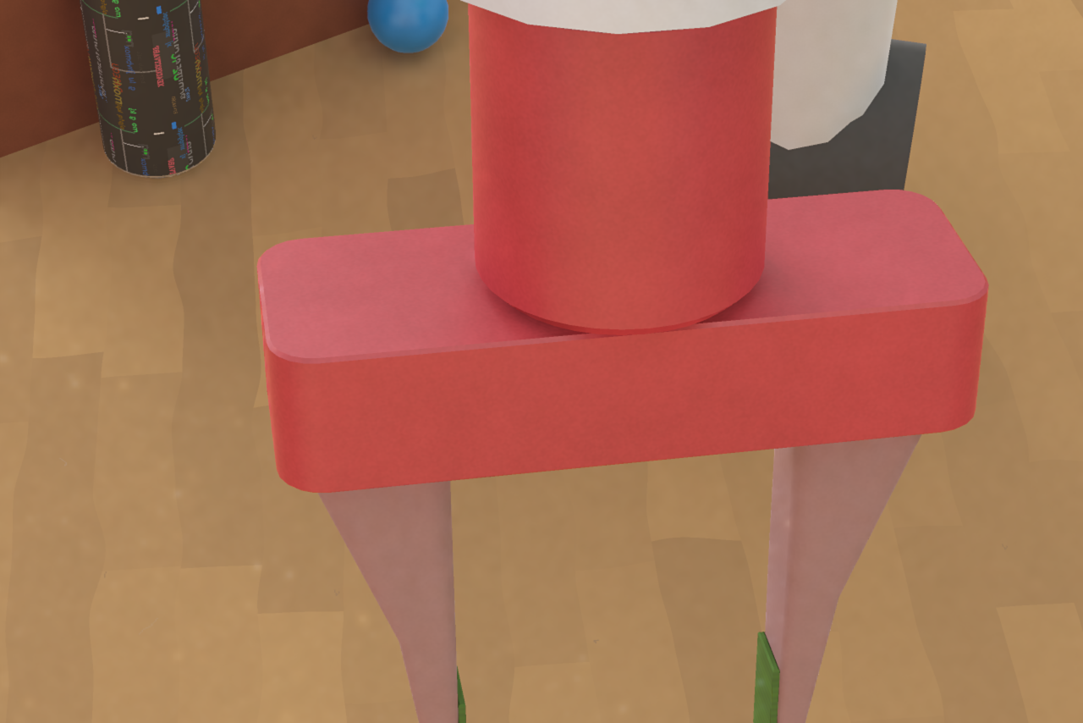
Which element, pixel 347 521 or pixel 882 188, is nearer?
pixel 347 521

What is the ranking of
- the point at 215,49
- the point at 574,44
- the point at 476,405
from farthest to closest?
the point at 215,49, the point at 476,405, the point at 574,44

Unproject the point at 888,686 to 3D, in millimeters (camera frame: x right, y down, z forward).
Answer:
(134, 126, 907)

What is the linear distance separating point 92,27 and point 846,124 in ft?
1.109

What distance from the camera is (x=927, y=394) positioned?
1.477 feet

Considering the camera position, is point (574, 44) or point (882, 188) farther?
point (882, 188)

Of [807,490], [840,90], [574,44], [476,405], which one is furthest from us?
[840,90]

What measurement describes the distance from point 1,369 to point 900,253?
0.633m

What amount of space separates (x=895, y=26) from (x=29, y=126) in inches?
16.94

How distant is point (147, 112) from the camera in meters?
1.060

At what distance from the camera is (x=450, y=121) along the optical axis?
3.694 feet

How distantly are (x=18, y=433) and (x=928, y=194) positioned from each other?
0.430m

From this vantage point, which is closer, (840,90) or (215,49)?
(840,90)

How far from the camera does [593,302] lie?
1.393 feet

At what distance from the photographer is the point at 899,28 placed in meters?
1.179

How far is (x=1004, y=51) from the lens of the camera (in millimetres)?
1168

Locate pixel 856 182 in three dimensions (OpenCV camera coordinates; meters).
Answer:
(0.127, -0.072, 0.945)

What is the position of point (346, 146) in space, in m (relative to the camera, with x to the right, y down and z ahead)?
(-0.093, -0.102, 1.112)

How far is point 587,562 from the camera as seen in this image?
94.6 centimetres

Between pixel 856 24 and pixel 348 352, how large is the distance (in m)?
0.510

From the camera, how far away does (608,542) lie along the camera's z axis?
37.52 inches

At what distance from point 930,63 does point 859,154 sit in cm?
23.8

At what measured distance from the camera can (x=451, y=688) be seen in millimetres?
488
